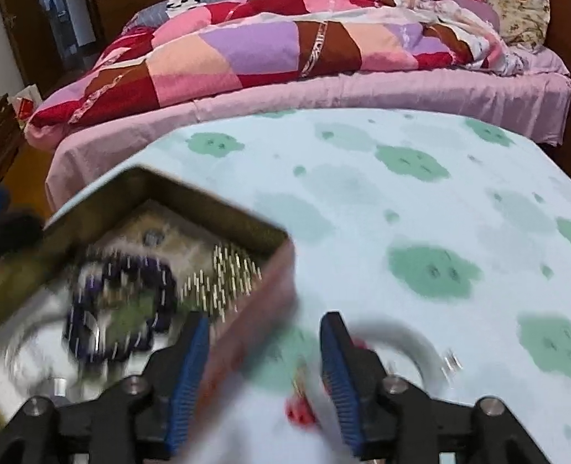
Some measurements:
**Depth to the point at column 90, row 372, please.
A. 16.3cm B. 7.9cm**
A

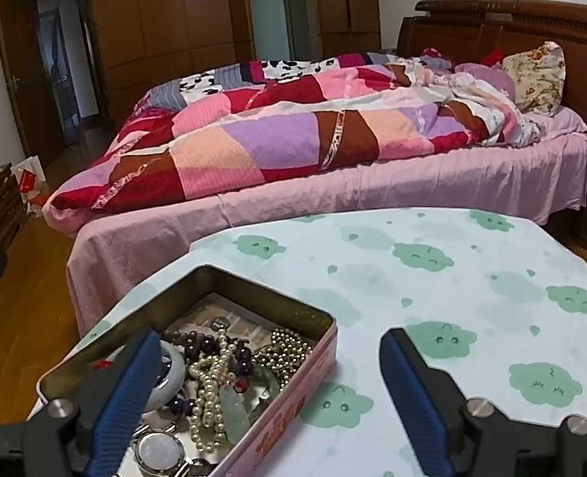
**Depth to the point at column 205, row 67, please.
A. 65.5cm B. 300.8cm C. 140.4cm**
B

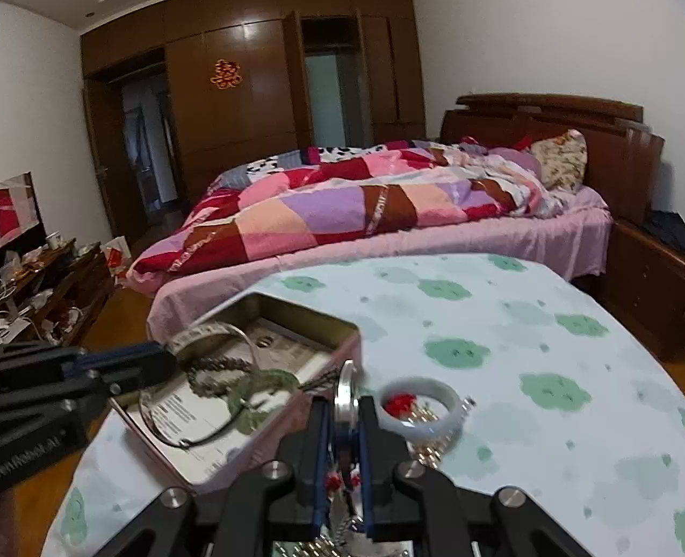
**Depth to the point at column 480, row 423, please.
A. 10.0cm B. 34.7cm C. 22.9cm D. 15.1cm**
C

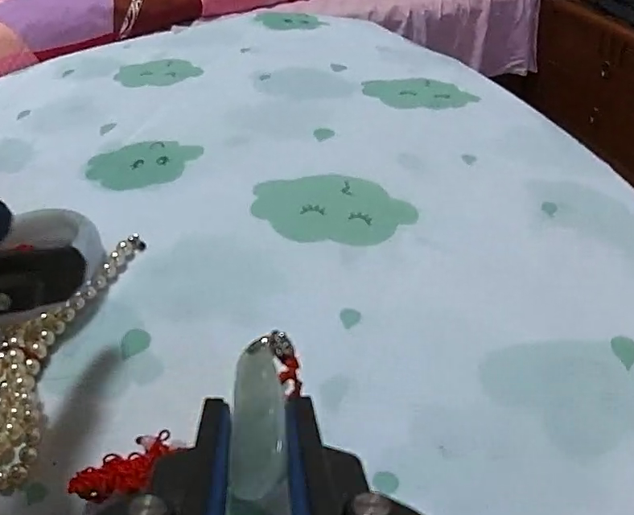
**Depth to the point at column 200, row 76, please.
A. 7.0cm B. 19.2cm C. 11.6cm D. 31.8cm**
D

